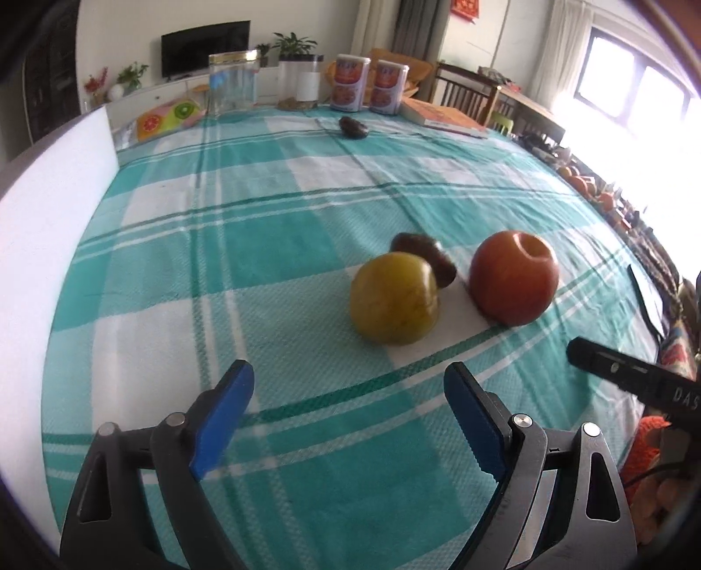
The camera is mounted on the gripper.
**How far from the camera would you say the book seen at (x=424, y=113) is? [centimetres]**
about 45.9 cm

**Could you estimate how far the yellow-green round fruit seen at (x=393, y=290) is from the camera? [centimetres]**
about 12.3 cm

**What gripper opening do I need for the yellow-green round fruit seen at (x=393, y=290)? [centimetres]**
about 4.4 cm

